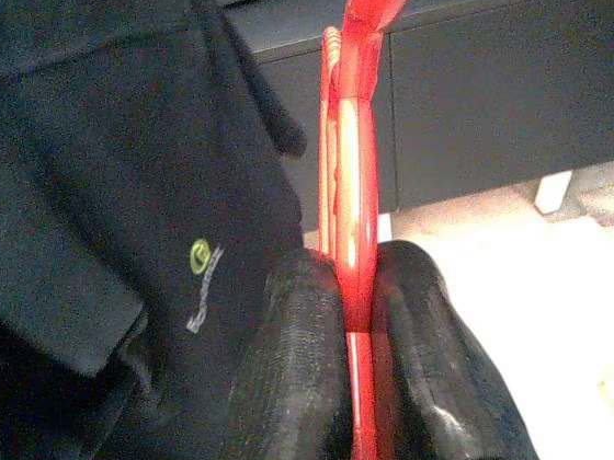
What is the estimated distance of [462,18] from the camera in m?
0.53

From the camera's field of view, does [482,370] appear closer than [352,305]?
Yes

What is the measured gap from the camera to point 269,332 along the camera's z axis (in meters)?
0.07

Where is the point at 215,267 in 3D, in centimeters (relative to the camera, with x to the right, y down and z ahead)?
(-6.5, 2.7, 31.5)

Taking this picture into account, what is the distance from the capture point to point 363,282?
0.08 metres

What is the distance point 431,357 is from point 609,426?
82.7cm

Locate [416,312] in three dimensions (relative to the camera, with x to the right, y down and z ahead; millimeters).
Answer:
(17, 13, 67)

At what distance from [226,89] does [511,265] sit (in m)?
0.80

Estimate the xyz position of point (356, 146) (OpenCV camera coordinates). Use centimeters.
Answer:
(1.0, -1.7, 9.0)

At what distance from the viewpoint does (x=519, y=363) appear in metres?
0.77

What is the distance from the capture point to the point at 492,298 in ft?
2.83

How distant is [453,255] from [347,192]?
36.00 inches

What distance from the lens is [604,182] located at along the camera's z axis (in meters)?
1.00

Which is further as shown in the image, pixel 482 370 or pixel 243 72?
pixel 243 72

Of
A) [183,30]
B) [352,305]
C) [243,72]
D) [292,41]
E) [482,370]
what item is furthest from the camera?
[292,41]

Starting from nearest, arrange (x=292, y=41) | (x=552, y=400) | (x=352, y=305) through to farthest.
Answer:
(x=352, y=305) → (x=292, y=41) → (x=552, y=400)

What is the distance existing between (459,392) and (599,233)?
104.8 centimetres

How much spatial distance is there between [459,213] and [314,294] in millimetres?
1013

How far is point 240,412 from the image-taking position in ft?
0.19

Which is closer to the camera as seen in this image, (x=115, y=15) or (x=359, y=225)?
(x=359, y=225)

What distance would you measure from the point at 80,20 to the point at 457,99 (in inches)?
20.82

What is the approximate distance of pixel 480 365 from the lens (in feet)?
0.20

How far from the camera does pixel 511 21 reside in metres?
0.54
